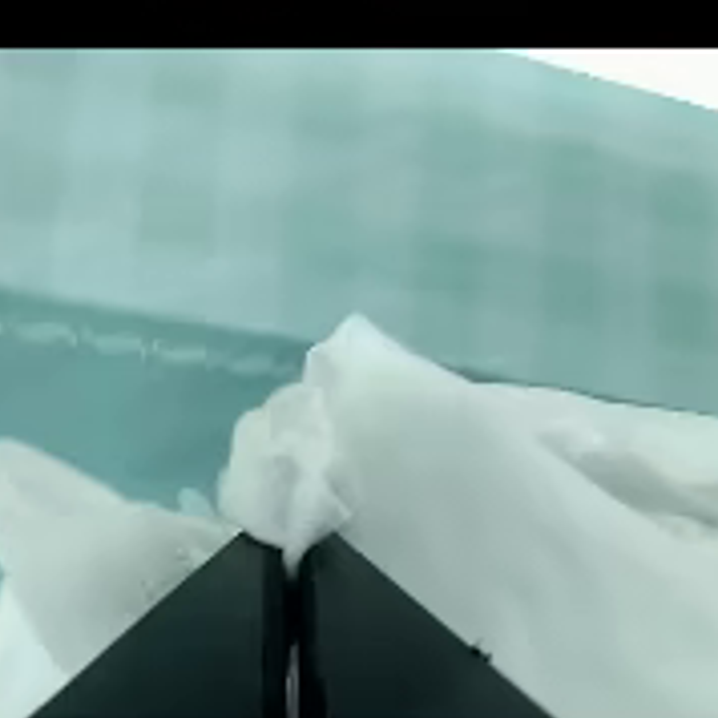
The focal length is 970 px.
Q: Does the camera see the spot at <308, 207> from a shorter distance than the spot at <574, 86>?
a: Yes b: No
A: a
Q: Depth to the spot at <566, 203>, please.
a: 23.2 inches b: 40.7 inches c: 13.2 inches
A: a
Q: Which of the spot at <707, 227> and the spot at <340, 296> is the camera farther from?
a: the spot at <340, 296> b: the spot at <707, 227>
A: b
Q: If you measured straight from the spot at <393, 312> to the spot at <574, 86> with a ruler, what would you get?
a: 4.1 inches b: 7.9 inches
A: b
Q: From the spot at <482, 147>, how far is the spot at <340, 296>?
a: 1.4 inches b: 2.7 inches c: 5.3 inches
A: c
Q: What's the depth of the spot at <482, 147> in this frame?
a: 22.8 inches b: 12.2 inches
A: a
